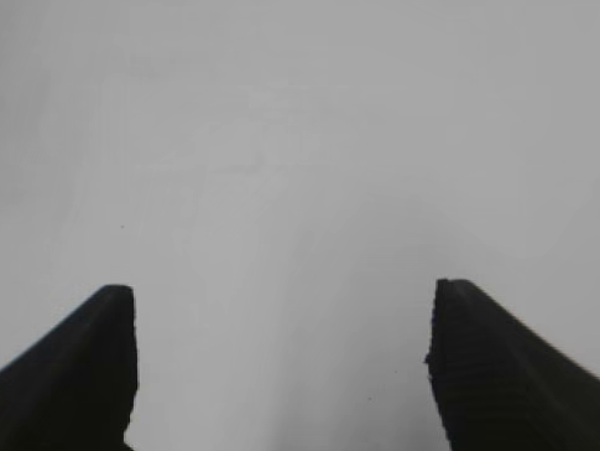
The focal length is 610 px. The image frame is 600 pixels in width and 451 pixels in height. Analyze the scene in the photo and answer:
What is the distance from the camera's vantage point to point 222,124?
452 millimetres

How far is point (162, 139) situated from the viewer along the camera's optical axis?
0.444 m

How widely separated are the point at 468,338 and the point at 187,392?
265mm

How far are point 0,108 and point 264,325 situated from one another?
0.906 ft

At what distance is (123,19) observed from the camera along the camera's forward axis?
52.1 cm

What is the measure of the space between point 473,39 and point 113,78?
29.5cm

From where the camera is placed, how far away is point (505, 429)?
3.51 inches

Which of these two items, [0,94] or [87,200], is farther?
[0,94]

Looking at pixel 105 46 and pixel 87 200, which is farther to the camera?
pixel 105 46

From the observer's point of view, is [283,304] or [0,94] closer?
[283,304]

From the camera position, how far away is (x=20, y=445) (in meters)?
0.073

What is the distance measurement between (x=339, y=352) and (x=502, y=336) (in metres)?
0.262

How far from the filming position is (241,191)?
0.417 meters

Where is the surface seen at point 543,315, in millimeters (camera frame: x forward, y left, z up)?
(363, -143, -52)

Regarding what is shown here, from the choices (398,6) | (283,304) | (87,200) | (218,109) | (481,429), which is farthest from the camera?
(398,6)

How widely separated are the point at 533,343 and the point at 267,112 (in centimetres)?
38.4

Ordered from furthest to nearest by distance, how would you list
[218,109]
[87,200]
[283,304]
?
1. [218,109]
2. [87,200]
3. [283,304]

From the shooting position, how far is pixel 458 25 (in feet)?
1.671

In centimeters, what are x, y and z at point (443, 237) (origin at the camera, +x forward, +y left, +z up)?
(39.3, -9.2, -0.7)

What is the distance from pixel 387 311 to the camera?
0.365 meters

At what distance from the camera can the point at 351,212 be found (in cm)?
40.6

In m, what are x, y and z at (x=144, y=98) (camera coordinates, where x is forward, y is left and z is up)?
(0.468, 0.121, 0.099)
